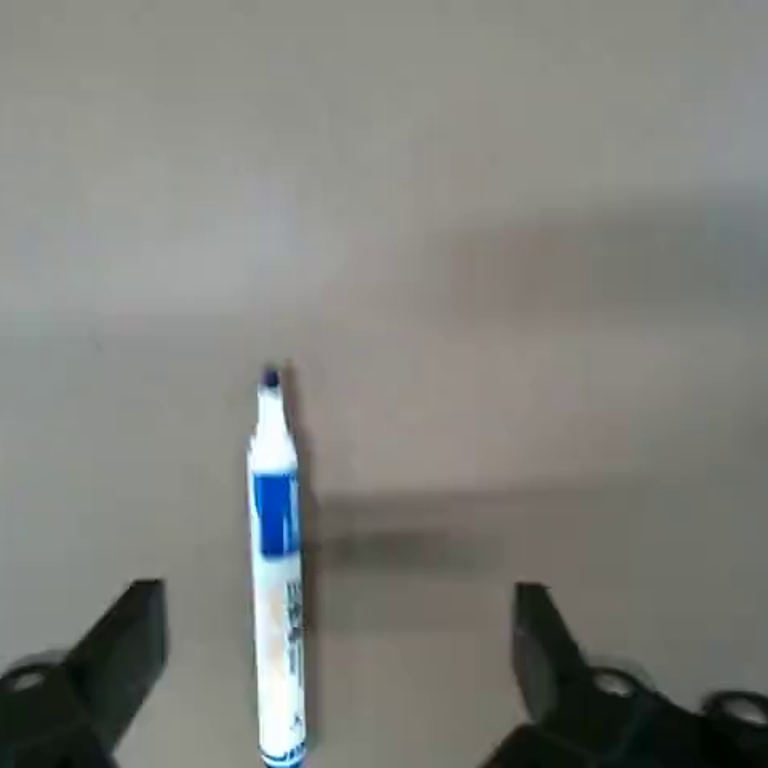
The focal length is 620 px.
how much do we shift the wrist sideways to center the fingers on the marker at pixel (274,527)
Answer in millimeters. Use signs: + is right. -23
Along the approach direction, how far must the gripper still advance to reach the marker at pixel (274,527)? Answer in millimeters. 31
